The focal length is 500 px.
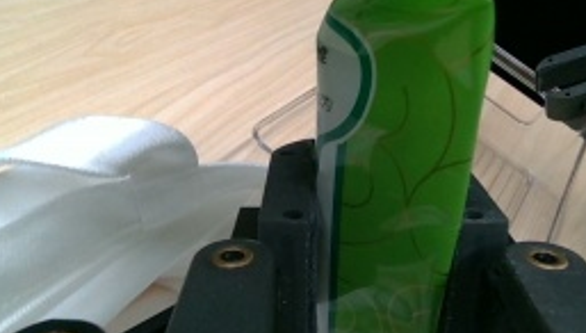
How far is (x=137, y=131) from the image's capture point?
159 mm

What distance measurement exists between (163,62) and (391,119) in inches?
12.75

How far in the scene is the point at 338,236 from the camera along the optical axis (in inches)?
3.15

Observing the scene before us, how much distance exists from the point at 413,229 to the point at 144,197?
4.82 inches

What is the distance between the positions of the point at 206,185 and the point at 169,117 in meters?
0.16

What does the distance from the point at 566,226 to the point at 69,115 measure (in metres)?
0.39

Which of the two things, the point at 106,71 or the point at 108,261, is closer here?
the point at 108,261

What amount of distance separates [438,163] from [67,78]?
30.9cm

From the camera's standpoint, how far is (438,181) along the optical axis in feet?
0.24

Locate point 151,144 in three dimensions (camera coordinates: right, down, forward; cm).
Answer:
(-4.4, -0.7, 15.9)

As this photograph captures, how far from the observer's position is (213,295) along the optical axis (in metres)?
0.07

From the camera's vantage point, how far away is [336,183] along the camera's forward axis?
7.7 cm

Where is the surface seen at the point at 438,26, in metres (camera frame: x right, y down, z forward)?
(0.019, -0.018, 0.064)

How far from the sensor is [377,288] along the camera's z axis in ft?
0.27

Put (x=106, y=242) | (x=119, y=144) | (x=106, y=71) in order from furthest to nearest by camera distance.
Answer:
(x=106, y=71)
(x=106, y=242)
(x=119, y=144)

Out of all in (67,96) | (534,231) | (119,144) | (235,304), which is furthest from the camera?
(534,231)

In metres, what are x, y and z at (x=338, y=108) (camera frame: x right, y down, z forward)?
(0.007, -0.008, 0.072)

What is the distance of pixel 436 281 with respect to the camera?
81 millimetres

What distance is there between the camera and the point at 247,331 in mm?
60

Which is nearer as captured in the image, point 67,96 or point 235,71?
point 67,96

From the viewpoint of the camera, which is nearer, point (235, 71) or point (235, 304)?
point (235, 304)

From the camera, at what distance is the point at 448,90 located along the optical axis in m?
0.07
